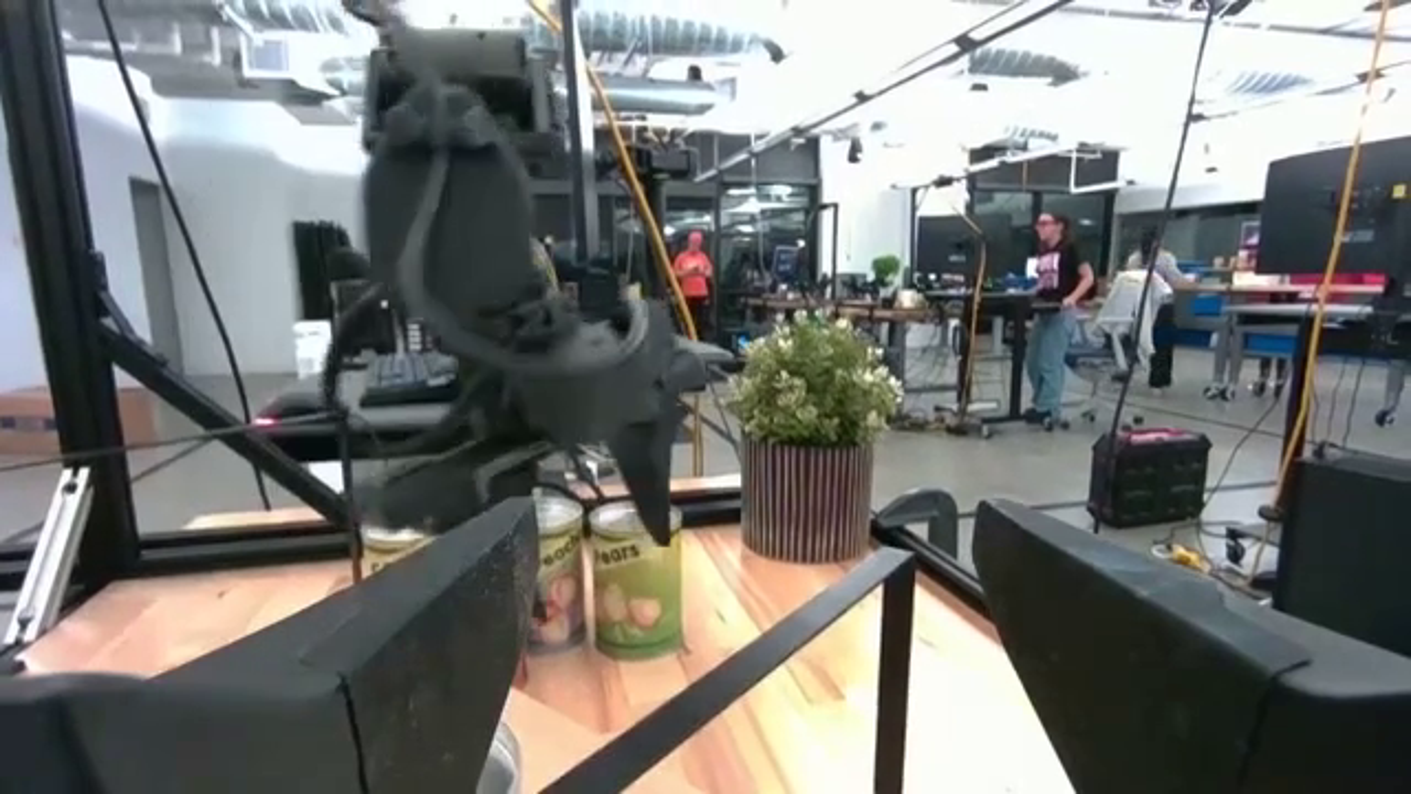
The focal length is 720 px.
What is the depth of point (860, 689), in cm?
47.6
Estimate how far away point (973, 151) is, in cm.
494.6
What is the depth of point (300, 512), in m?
0.756
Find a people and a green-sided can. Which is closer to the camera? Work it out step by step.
People: at (1061, 265), depth ≈ 421.8 cm
Green-sided can: at (640, 631), depth ≈ 50.8 cm
Compare the depths: 50.8 < 421.8
Answer: green-sided can
